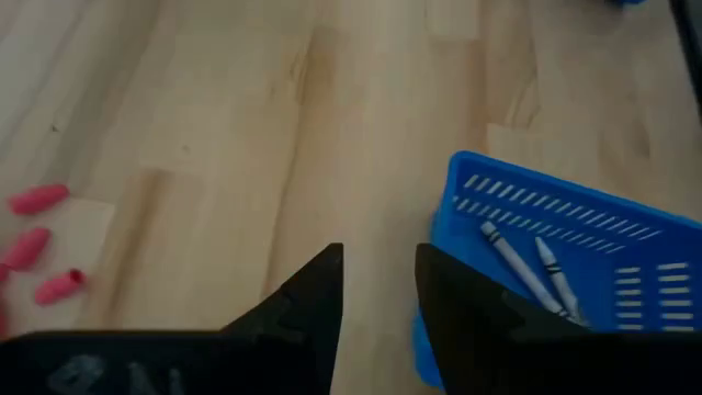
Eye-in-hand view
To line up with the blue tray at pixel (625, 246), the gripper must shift right.
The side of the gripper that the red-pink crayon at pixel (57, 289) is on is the left.
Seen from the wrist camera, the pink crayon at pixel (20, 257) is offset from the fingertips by 7.3 in to the left.
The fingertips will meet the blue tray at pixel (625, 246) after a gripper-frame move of 6.3 in to the right, 1.9 in down and 4.0 in forward.
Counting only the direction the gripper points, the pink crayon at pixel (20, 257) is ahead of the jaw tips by 2.6 in.
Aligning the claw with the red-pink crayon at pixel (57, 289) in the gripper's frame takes 6.4 in to the left and 1.9 in down.
